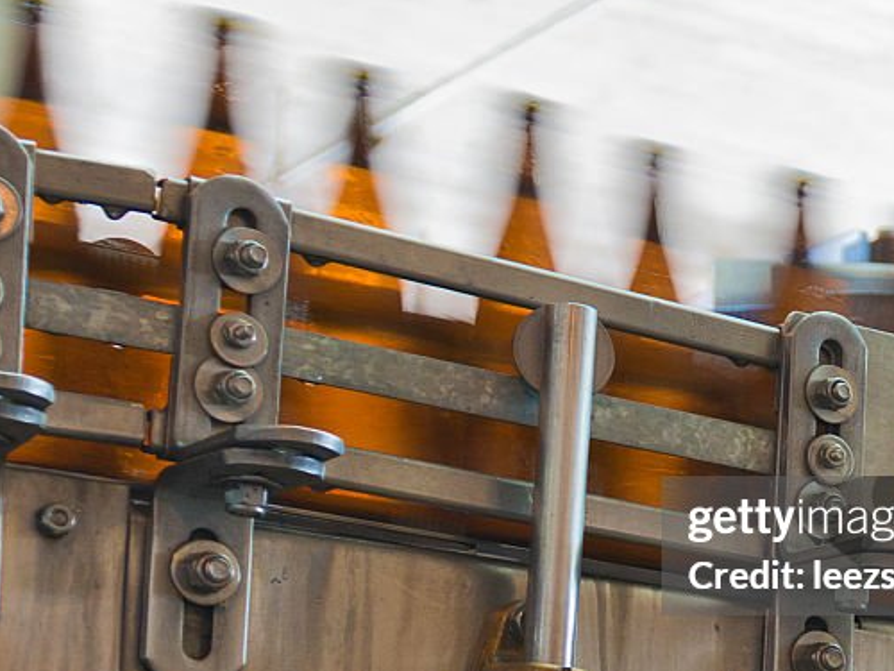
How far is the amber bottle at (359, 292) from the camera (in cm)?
86.4
